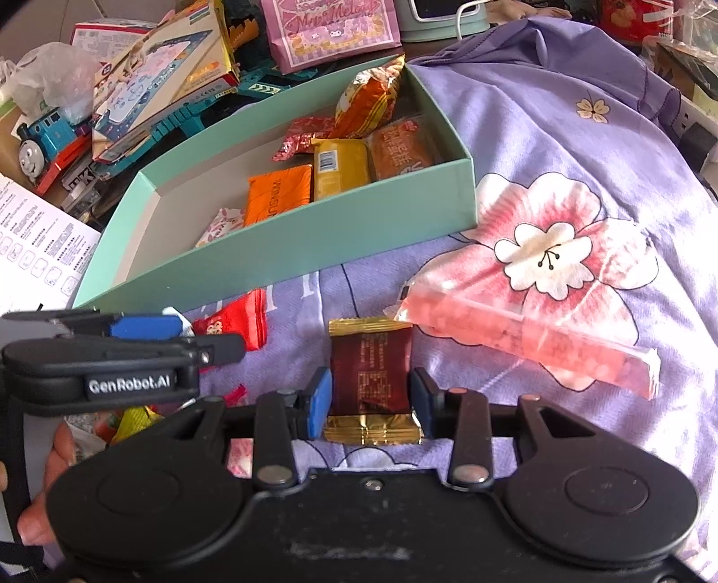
Prompt: Distance of the spot at pixel column 463, row 351 relative to the spot at pixel column 195, row 180?
(A) 78 centimetres
(B) 21 centimetres
(C) 41 centimetres
Response: (C) 41 centimetres

Prompt: Distance of the spot at pixel column 514, row 76 relative to the spot at pixel column 260, row 304?
(A) 119 centimetres
(B) 39 centimetres
(C) 68 centimetres
Response: (B) 39 centimetres

Prompt: Distance of the spot at pixel column 402, row 181 relative to the spot at pixel column 421, row 250?
(A) 3 centimetres
(B) 5 centimetres
(C) 19 centimetres
(D) 10 centimetres
Response: (B) 5 centimetres

Prompt: Is the spot at pixel column 514, row 76 farther from the camera than the spot at pixel column 260, row 304?
(A) No
(B) Yes
Response: (B) Yes

Prompt: I want the one farther from the camera, the spot at pixel column 540, row 337 or the spot at pixel column 195, row 180.
(A) the spot at pixel column 195, row 180
(B) the spot at pixel column 540, row 337
Response: (A) the spot at pixel column 195, row 180

Prompt: How far back from the lens is the spot at pixel column 421, row 250?
(A) 11 centimetres
(B) 8 centimetres
(C) 22 centimetres
(D) 15 centimetres
Response: (C) 22 centimetres

Prompt: What's the depth to the spot at pixel column 402, row 181?
(A) 18 centimetres
(B) 53 centimetres
(C) 37 centimetres
(D) 26 centimetres
Response: (A) 18 centimetres

Prompt: What's the camera depth reading for the spot at pixel column 463, row 351?
(A) 28 centimetres
(B) 44 centimetres
(C) 17 centimetres
(D) 71 centimetres
Response: (C) 17 centimetres

